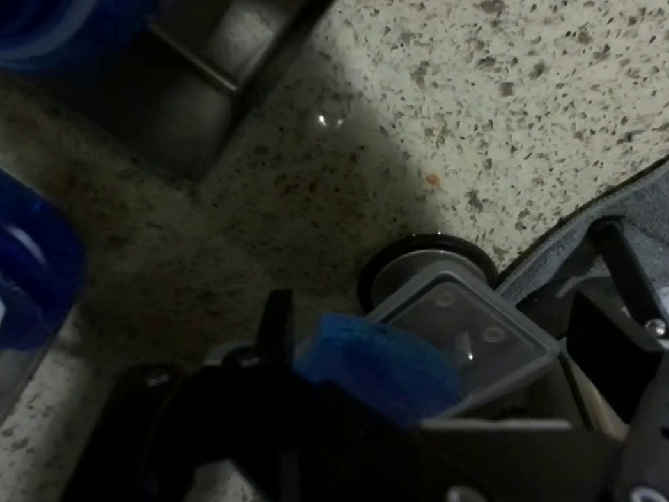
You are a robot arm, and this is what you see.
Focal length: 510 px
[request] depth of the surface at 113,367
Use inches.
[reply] 13.2 in
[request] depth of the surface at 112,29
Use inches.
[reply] 5.5 in
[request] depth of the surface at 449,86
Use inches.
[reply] 9.4 in
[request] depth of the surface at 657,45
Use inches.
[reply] 8.8 in
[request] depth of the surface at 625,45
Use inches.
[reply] 8.8 in
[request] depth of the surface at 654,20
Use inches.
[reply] 8.6 in
